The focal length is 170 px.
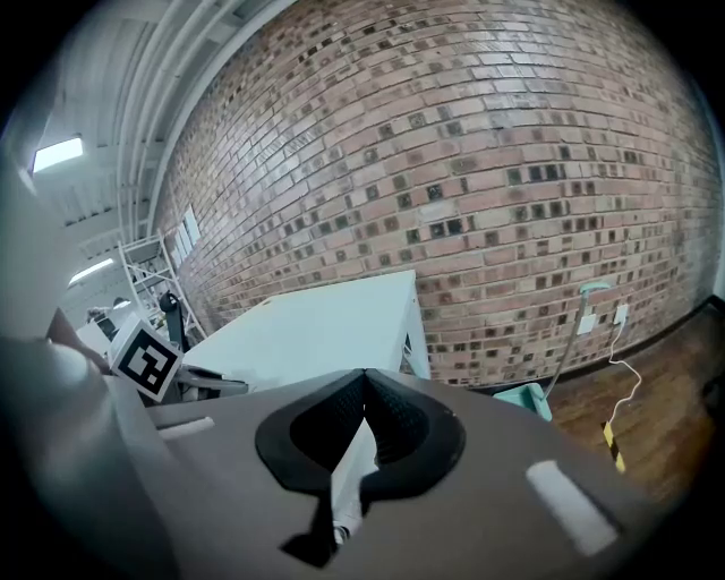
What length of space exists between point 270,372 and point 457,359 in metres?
0.73

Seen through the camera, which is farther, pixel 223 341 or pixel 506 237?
pixel 223 341

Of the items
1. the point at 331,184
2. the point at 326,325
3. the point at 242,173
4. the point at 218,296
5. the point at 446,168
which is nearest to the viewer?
the point at 326,325

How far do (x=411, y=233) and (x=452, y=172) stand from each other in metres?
0.23

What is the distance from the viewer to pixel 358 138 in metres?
0.46

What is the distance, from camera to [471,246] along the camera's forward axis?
488 millimetres

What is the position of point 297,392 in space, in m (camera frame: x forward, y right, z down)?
(0.070, -0.032, 0.050)

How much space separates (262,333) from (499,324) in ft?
2.71

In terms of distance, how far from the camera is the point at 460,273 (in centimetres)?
53.5

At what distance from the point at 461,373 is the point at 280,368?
78.9 cm

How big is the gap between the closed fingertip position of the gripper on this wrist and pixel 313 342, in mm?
253

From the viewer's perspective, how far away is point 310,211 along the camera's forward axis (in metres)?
0.63

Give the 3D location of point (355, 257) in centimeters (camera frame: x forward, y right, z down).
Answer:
(64.7, -3.7, -11.1)

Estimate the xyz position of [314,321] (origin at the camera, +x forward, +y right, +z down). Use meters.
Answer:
(0.427, -0.131, 0.089)

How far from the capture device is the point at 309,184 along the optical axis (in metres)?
0.58

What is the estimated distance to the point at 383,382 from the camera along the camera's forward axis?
85mm

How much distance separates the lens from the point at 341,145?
49.0cm

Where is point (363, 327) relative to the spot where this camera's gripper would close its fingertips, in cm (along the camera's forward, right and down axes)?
(22.3, 0.4, 2.8)

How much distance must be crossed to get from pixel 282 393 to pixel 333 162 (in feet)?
2.21

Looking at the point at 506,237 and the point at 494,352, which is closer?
the point at 506,237

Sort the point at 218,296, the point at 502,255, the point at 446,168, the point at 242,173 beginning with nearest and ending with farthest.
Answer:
1. the point at 446,168
2. the point at 502,255
3. the point at 242,173
4. the point at 218,296

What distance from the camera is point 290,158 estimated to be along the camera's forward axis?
0.56 m

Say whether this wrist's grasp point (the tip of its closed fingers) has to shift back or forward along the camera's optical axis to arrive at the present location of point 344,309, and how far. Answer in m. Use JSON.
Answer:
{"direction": "forward", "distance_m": 0.329}

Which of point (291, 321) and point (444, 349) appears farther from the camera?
point (444, 349)

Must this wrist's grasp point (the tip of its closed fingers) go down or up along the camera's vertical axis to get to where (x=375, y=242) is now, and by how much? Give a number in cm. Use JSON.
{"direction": "up", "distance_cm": 20.9}

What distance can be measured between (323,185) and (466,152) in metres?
0.49

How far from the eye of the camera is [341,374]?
0.10m
